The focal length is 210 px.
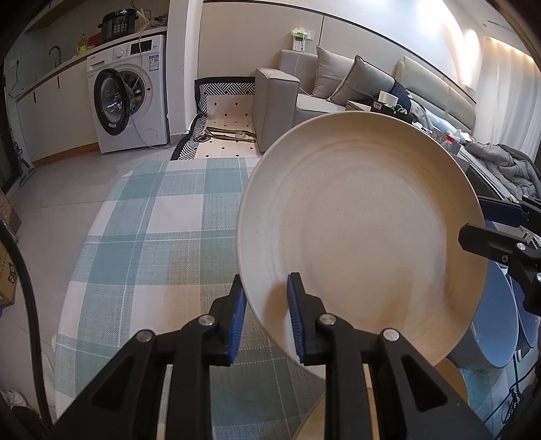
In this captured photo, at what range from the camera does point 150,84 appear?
0.98 m

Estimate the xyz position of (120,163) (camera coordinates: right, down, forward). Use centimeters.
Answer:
(-105.0, -40.3, 115.4)

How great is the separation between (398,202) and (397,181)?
1.8 cm

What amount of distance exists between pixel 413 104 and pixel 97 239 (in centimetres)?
192.4

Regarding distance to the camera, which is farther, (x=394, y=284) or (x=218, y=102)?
(x=218, y=102)

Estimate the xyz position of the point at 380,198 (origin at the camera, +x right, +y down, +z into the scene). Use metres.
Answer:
(0.085, -0.017, 0.145)

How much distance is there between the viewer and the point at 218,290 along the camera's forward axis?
0.660 ft

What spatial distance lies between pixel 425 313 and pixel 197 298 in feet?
0.67

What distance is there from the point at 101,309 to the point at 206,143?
1.42 meters

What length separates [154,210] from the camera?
26.9cm

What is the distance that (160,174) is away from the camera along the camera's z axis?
0.33m

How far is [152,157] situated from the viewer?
1228 mm

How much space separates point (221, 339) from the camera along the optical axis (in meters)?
0.07

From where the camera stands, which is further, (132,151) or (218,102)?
(218,102)

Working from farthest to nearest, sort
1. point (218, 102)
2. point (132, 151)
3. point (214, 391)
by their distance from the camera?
point (218, 102) > point (132, 151) > point (214, 391)

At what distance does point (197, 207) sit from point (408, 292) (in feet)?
0.88

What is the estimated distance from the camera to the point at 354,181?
149 mm

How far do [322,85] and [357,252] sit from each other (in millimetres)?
1717

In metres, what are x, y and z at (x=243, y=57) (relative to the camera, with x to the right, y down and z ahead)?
(-0.227, -1.398, 1.391)

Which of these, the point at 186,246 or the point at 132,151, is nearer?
the point at 186,246

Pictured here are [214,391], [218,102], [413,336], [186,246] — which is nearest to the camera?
[413,336]

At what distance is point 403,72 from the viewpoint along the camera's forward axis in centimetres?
142.4

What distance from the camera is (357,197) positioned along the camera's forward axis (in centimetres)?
14.6
